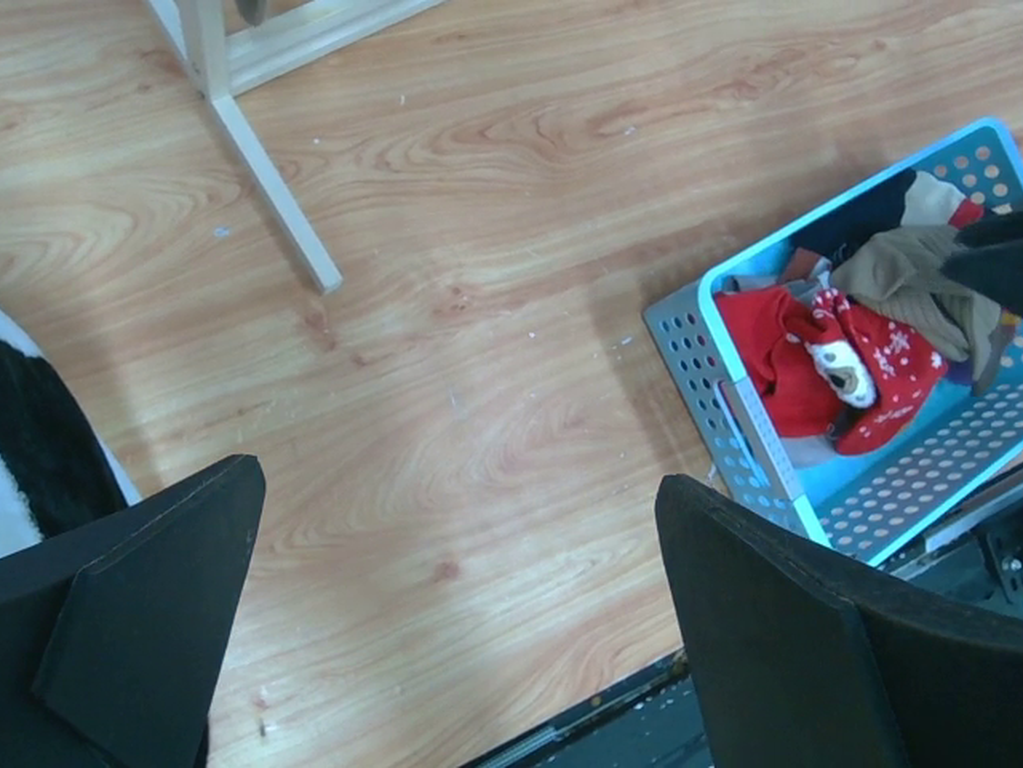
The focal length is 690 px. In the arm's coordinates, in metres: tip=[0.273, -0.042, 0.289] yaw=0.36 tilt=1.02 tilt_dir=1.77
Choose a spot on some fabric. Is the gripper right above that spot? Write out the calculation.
Fabric: at (891, 279)
Where the gripper would land: (337, 477)
Gap right in the picture ~ 0.354 m
Gap up in the picture ~ 0.139 m
Picture right, in the arm's axes = (cos(yaw), sin(yaw)) = (cos(0.36), sin(0.36)) = (0.936, 0.352)
Picture up, in the arm's axes = (-sin(yaw), cos(yaw)) = (-0.352, 0.936)
Move = gap right * picture right + gap up * picture up = 0.354 * (0.936, 0.352) + 0.139 * (-0.352, 0.936) = (0.282, 0.255) m
Target = tip + move = (0.273, -0.042) + (0.282, 0.255) = (0.555, 0.213) m
Distance to move = sqrt(0.282**2 + 0.255**2) = 0.380 m
Lined up (within 0.02 m)? 0.380 >= 0.02, so no
